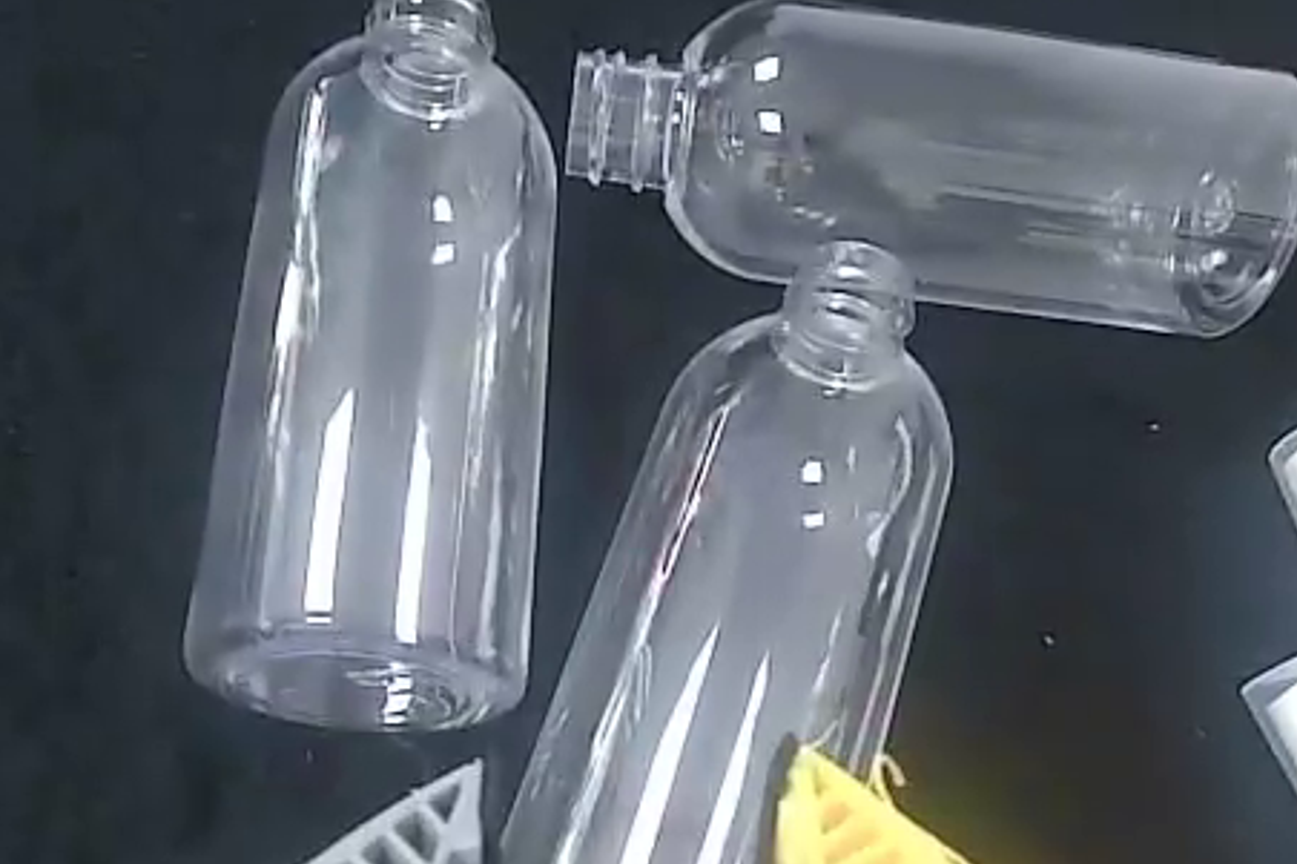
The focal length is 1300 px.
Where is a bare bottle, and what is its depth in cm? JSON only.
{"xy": [747, 624], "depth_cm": 16.7}
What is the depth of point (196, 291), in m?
0.205
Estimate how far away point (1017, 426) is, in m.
0.219
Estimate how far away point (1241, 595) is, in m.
0.213
